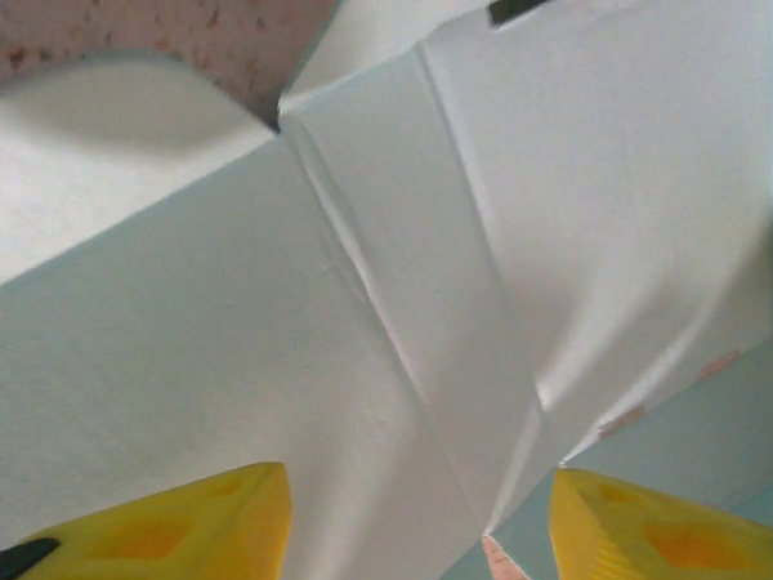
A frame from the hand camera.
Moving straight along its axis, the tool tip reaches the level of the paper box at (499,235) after 2.8 in.
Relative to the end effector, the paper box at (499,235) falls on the right.
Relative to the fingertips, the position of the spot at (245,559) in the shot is lower.
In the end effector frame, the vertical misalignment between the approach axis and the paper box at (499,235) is 1.0 in up.
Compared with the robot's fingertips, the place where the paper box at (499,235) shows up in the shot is higher.
